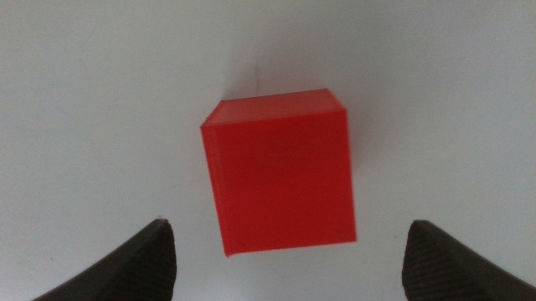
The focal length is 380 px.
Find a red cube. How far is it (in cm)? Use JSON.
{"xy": [280, 180], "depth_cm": 13.7}
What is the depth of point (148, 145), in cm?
18.0
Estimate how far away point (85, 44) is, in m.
0.166
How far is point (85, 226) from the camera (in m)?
0.193
